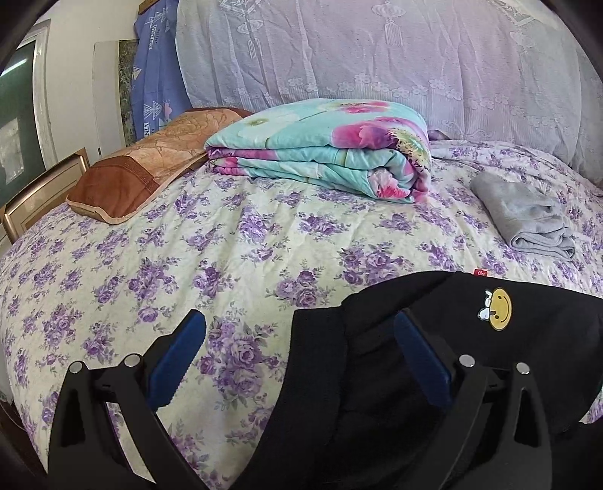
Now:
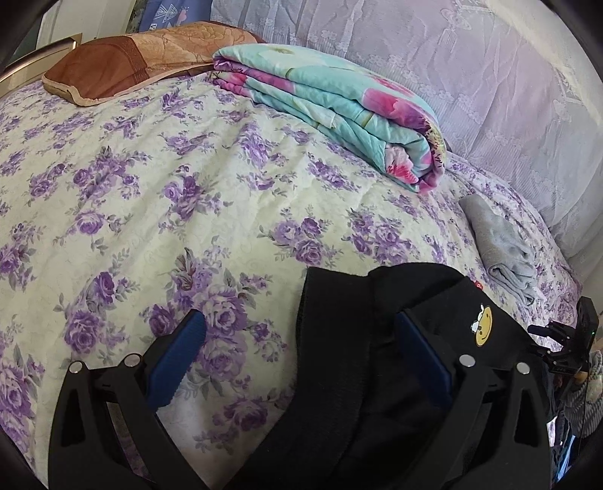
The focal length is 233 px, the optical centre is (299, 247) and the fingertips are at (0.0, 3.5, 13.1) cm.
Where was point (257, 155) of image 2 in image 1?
[256, 232]
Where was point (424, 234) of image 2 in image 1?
[419, 243]
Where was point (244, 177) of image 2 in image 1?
[247, 256]
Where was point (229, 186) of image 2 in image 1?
[235, 266]
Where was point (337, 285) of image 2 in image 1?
[316, 319]
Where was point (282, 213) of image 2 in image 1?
[281, 274]
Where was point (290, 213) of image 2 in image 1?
[287, 272]
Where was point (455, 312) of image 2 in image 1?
[444, 312]
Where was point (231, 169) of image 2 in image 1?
[235, 253]
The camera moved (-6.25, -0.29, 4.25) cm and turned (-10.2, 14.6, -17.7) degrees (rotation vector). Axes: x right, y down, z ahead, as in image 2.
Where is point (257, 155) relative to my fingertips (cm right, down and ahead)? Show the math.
Match in image 1: (256, 232)
Lens distortion: small
Corrected for the turn = (256, 232) rotated by (10.2, -14.6, 17.7) degrees = (203, 163)
Disparity in x = 203 - 257 = -54 px
Pixels from centre = 203 - 299 = -96 px
Depth = (focal length * move right - pixels from centre * move ahead) / disparity = (233 * (-6.25) - (-96) * 4.25) / (-54) = (-1456.25 - (-408)) / (-54) = -1048.25 / (-54) = 19.4 cm
Right of the camera ~ -3.8 cm
Down from the camera ~ -8.3 cm
From the fingertips = (right, down, depth) - fingertips = (-3.8, -8.3, 19.4) - (0.0, 3.5, 13.1) = (-3.8, -11.8, 6.3) cm
Between the fingers? no
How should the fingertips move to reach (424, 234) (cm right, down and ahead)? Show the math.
Match in image 1: (419, 243)
Lens distortion: significant, but it mostly cancels in the depth
Corrected for the turn = (419, 243) rotated by (10.2, -14.6, 17.7) degrees = (355, 229)
Disparity in x = 355 - 424 = -69 px
Pixels from centre = 355 - 299 = 56 px
Depth = (focal length * move right - pixels from centre * move ahead) / disparity = (233 * (-6.25) - 56 * 4.25) / (-69) = (-1456.25 - 238) / (-69) = -1694.25 / (-69) = 24.6 cm
Right of the camera ~ 14.7 cm
Down from the camera ~ -1.6 cm
From the fingertips = (right, down, depth) - fingertips = (14.7, -1.6, 24.6) - (0.0, 3.5, 13.1) = (14.7, -5.1, 11.5) cm
Between the fingers? no
